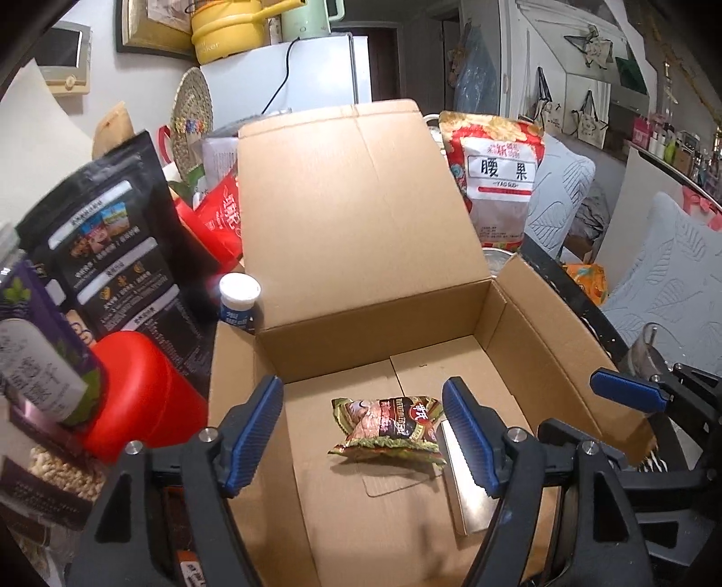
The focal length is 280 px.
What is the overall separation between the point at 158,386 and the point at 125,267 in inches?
4.17

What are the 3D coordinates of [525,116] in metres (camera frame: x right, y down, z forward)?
(1.109, -1.270, 1.287)

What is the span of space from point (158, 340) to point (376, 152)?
28.8 cm

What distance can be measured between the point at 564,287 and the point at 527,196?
17.0 centimetres

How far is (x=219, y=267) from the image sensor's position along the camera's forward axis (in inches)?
9.09

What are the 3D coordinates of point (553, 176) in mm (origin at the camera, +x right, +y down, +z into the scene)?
(423, -281, 447)

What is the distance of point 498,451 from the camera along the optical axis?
66mm

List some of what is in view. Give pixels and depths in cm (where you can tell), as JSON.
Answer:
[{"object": "red container", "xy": [135, 397], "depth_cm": 11.7}, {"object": "dark snack packet", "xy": [387, 428], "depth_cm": 19.8}, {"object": "gold box", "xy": [465, 487], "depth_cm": 16.6}, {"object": "purple-labelled jar", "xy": [35, 361]}, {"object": "open cardboard box", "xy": [532, 325], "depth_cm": 21.1}, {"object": "small white-capped bottle", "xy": [238, 300], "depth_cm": 19.7}]

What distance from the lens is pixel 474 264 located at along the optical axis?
0.845 feet

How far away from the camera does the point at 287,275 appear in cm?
23.6

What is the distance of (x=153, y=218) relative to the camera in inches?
6.69

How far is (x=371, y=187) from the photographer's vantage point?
0.259 m

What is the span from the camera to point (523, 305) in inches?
8.74

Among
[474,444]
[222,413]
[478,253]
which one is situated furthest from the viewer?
[478,253]

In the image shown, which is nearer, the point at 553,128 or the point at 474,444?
the point at 474,444

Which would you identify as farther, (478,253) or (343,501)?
(478,253)

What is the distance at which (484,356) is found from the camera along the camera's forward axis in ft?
0.961

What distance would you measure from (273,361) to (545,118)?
7.000 ft
